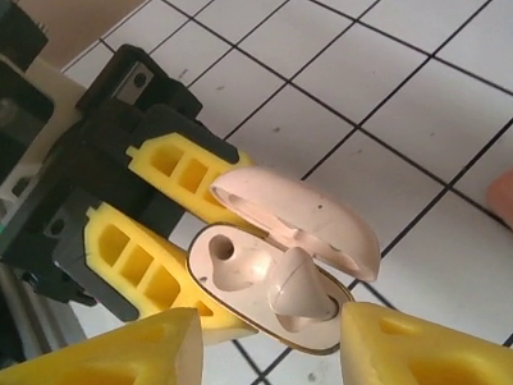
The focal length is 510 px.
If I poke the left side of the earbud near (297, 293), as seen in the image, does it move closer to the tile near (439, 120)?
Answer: yes
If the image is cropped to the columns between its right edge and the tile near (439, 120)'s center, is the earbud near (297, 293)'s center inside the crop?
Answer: no
